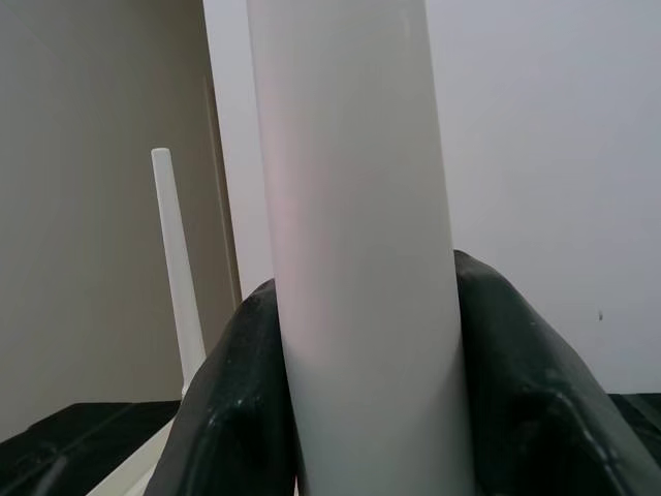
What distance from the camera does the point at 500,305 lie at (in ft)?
0.212

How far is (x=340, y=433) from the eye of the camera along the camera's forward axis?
63 mm

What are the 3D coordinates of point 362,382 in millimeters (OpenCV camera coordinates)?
(5, 21, 62)

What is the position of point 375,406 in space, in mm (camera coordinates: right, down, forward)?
(7, 24, 62)

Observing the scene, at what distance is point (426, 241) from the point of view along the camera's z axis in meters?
0.064

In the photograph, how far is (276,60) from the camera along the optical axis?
65 mm

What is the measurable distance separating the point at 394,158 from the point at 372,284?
0.062ft

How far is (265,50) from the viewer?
0.215ft

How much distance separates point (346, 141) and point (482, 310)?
0.033 meters

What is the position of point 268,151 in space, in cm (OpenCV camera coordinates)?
(-1.0, -1.5, 6.8)

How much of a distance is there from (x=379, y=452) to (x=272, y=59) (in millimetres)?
62

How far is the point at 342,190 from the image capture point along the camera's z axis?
0.062 metres

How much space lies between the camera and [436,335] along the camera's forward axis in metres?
0.064

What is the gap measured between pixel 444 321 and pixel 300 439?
2.9cm

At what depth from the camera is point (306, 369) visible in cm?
6.4

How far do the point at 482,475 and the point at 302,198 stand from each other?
0.050 m

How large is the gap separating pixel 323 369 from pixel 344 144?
0.034 meters

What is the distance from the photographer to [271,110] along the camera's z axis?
6.6 centimetres
